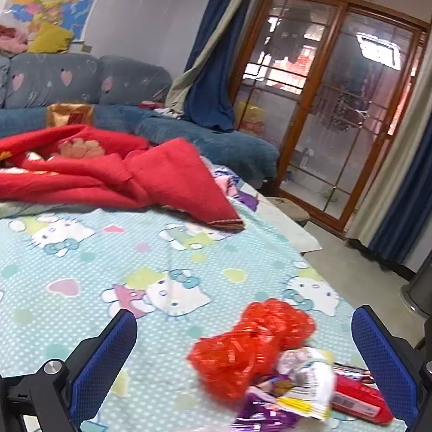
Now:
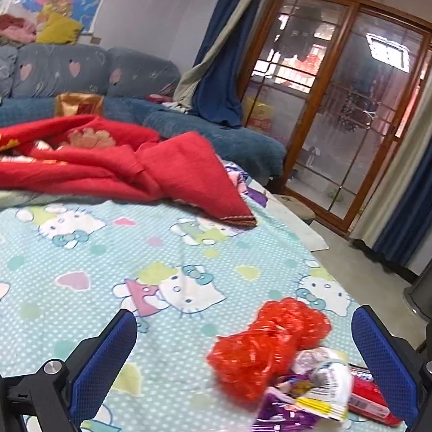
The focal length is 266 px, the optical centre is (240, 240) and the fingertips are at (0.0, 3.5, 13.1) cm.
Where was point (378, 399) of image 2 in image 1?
[369, 398]
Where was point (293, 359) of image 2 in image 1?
[277, 359]
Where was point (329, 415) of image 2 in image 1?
[309, 415]
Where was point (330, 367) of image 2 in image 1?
[311, 366]
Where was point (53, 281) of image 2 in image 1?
[45, 288]
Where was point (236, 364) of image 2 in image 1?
[214, 364]
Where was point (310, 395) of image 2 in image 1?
[291, 394]
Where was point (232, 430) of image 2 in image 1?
[212, 429]
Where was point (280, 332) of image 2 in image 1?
[263, 333]
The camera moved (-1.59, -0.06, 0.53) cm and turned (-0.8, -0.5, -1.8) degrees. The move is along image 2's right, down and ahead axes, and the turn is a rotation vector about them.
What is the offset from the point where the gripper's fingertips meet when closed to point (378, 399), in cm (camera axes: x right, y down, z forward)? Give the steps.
Same point in image 1: (369, 398)
Lens distortion: too large to triangulate
Estimated depth ≈ 19.8 cm
Right of the camera ≈ 13.4 cm
Down from the camera ≈ 15.4 cm
From the fingertips = (right, down, depth) - fingertips = (13.4, 15.4, 19.8) - (0.0, 3.5, 13.1) = (13.4, 11.9, 6.7) cm
Is that point where the fingertips would close? no
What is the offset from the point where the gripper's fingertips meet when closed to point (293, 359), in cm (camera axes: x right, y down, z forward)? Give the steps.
Same point in image 1: (277, 359)
Lens distortion: too large to triangulate
Estimated depth ≈ 21.6 cm
Right of the camera ≈ 4.7 cm
Down from the camera ≈ 10.6 cm
From the fingertips = (right, down, depth) - fingertips = (4.7, 10.6, 21.6) - (0.0, 3.5, 13.1) = (4.7, 7.1, 8.5) cm
Is that point where the fingertips would close? no
